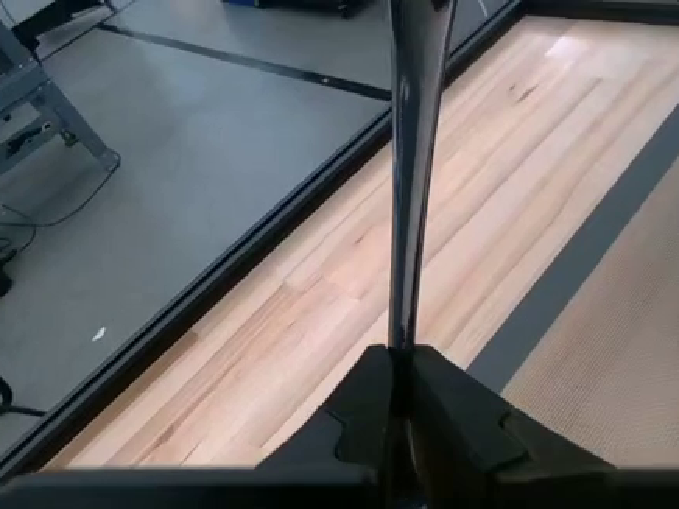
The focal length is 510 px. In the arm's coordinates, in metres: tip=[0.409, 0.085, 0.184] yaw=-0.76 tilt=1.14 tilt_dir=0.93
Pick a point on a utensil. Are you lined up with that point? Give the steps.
Utensil: pixel (410, 172)
Spot straight below the gripper: (404, 372)
Offset right in the picture ≈ 0.010 m
Offset up in the picture ≈ 0.010 m
Picture right, in the arm's axes = (cos(yaw), sin(yaw)) = (cos(-0.76), sin(-0.76)) = (0.725, -0.689)
Picture up, in the arm's axes = (-sin(yaw), cos(yaw)) = (0.689, 0.725)
Move = offset right · picture right + offset up · picture up = 0.010 · (0.725, -0.689) + 0.010 · (0.689, 0.725) = (0.014, 0.000) m
Goal = tip + move = (0.409, 0.085) + (0.014, 0.000) = (0.423, 0.085) m
Distance to move = √(0.014² + 0.000²) = 0.014 m
Lined up (within 0.02 m)? 0.014 < 0.02, so yes
